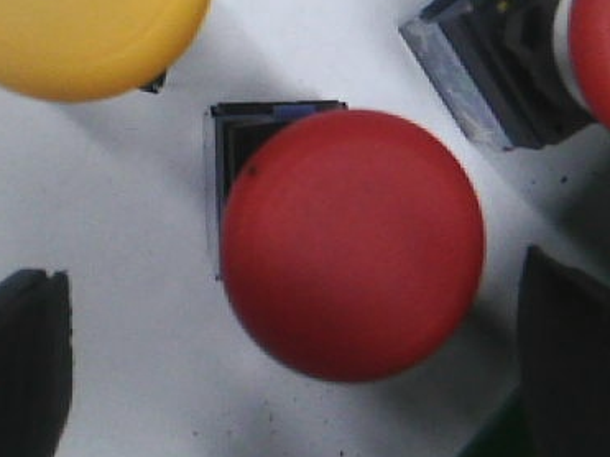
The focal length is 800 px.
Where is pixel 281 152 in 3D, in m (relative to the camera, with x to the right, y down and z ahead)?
(-0.003, -0.011, 0.111)

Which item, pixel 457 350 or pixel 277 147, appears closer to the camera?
pixel 277 147

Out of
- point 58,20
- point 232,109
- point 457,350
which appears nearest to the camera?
point 58,20

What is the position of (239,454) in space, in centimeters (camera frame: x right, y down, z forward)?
(-1.5, 5.2, 19.5)

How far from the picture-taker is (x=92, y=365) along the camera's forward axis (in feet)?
0.60

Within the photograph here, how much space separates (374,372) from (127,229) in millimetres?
83

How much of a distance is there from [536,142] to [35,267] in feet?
0.36

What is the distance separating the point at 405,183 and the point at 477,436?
0.05 meters

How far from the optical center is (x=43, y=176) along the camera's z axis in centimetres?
17.5

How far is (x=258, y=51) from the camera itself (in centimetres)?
18.0

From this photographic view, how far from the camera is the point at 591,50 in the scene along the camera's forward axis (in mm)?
118

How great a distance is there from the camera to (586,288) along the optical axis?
10.5 cm

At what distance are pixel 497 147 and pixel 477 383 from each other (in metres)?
0.06

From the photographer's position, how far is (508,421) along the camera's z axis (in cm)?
14.1

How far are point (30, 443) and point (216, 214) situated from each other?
0.07 meters

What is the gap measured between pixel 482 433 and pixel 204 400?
72 mm

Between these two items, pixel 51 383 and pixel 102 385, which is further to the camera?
pixel 102 385

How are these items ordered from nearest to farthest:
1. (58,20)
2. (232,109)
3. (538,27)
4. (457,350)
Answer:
1. (58,20)
2. (538,27)
3. (232,109)
4. (457,350)

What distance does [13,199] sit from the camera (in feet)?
0.57

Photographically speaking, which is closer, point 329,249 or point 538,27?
point 329,249

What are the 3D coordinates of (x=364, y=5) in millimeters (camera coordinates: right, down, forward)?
(14, -52, 184)

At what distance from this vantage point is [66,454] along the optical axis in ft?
0.61

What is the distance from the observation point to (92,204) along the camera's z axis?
178mm
